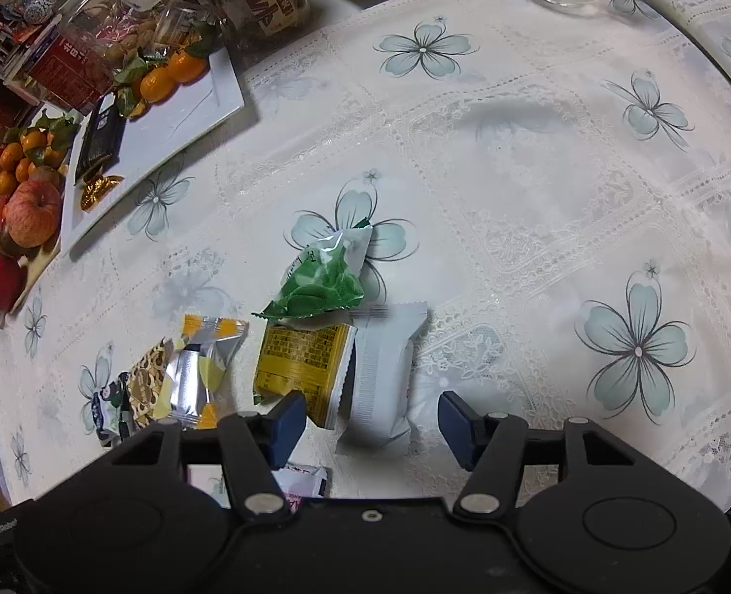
From where the picture was taken, the yellow packet located at (300, 364) is about 17.4cm away.
The real-world distance between the white packet located at (382, 373) and the green packet located at (326, 276) is approximately 5.6cm.
As the crow flies, pixel (188, 153) to pixel (207, 357) is 18.5cm.
Pixel (627, 52) and the yellow packet located at (300, 364) are 34.3cm apart.
The white packet located at (382, 373) lies at roughly 18.2cm from the camera.
The depth of the green packet located at (326, 276) is 18.3cm.
In this image, the depth of pixel (516, 67) is roughly 21.5cm.
In the depth comparison of pixel (188, 153) and pixel (668, 393), the closer one is pixel (668, 393).
